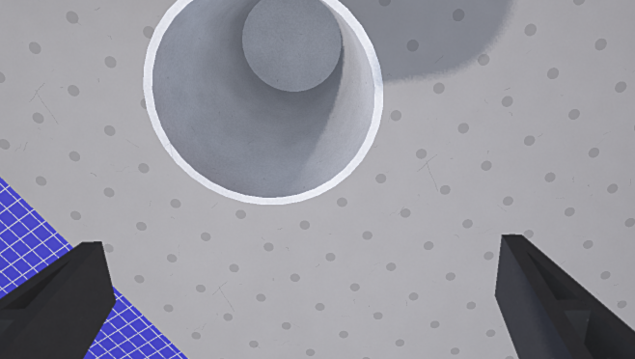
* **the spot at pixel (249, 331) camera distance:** 37.8 centimeters
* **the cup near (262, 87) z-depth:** 29.7 centimeters
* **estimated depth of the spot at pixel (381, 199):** 33.3 centimeters
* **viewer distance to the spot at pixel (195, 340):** 38.3 centimeters
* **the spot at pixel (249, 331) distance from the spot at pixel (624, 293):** 25.5 centimeters
